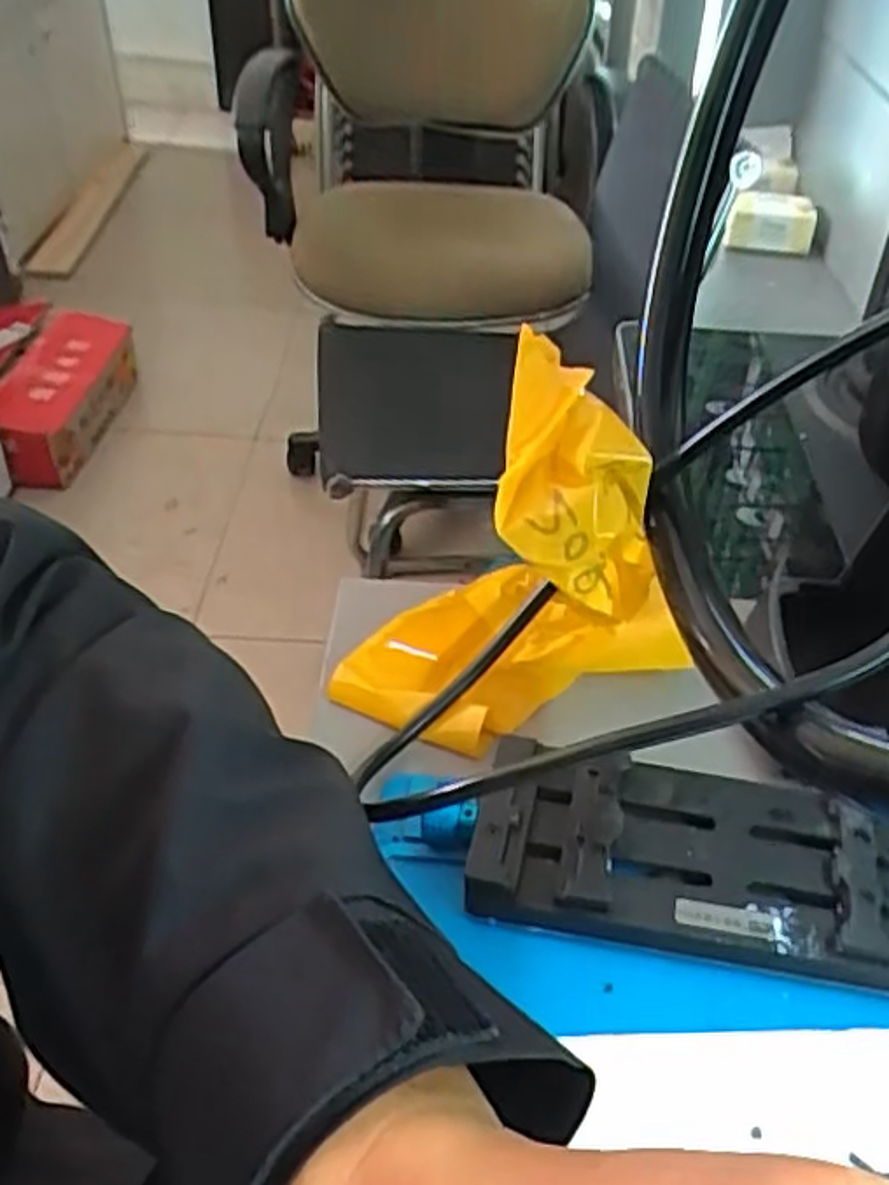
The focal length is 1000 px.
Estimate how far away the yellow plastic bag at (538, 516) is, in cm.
33.2
